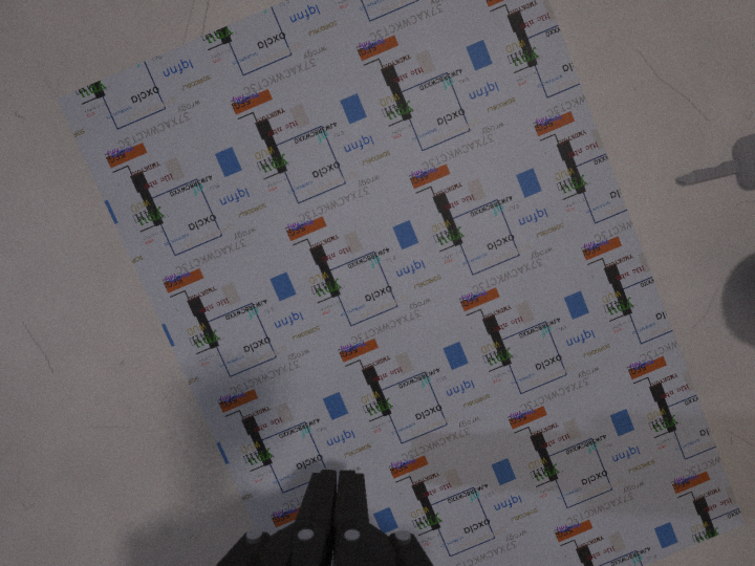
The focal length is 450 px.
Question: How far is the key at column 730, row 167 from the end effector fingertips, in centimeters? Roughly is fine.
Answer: 22 cm

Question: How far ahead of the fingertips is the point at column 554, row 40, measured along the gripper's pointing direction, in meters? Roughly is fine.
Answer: 0.04 m

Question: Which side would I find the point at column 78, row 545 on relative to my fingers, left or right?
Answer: Left

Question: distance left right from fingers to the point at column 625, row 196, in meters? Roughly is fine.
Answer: Right by 0.13 m

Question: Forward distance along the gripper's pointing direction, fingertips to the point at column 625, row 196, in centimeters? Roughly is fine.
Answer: 4 cm

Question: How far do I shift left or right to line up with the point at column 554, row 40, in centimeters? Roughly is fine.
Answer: Right by 9 cm

